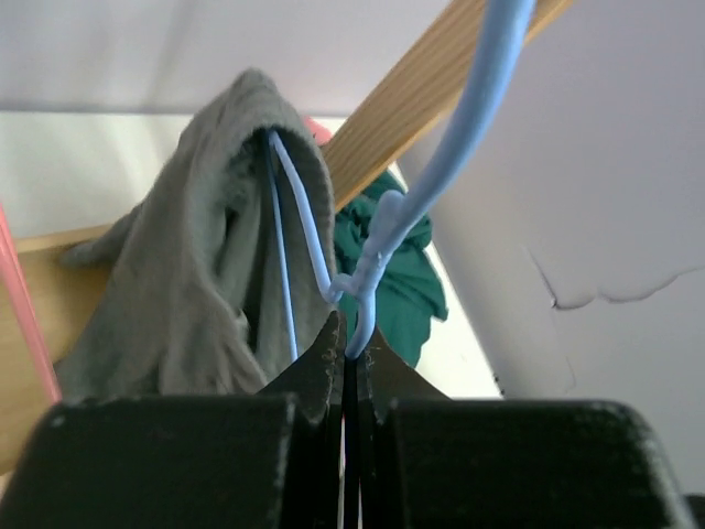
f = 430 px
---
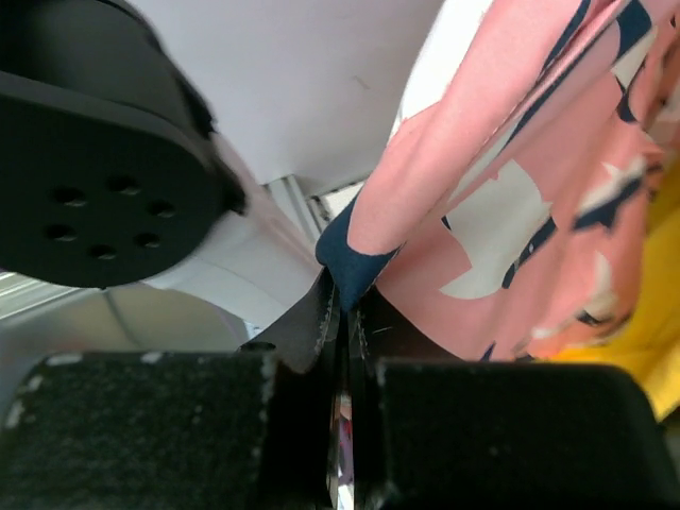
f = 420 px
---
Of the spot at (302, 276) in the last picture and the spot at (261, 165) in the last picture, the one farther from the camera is the spot at (261, 165) in the last picture.
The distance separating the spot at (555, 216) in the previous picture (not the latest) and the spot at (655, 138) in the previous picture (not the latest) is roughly 8.0 in.
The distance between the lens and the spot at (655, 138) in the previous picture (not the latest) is 27.0 in.
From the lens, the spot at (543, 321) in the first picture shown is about 34.7 in away.
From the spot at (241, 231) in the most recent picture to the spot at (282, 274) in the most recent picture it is 1.8 in.
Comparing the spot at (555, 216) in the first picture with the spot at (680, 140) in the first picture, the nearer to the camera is the spot at (680, 140) in the first picture.
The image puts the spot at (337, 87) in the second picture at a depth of 20.9 in.
